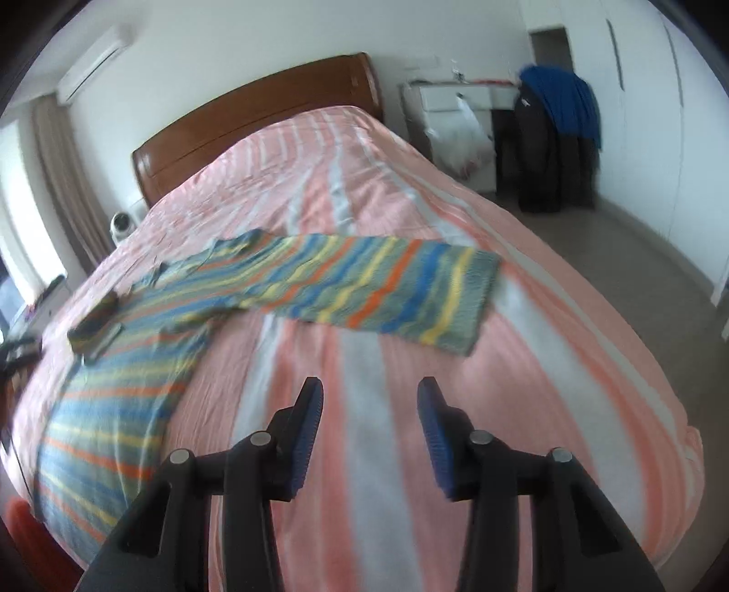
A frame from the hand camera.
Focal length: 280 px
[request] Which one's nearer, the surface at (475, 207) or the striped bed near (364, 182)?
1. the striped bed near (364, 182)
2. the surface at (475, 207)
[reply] 2. the surface at (475, 207)
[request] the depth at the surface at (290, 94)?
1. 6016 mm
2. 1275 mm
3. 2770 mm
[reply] 2. 1275 mm
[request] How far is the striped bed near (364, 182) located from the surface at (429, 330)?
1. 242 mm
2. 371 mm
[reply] 2. 371 mm
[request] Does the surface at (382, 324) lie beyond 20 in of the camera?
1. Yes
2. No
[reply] 2. No
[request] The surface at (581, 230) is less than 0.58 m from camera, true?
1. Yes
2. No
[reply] 2. No
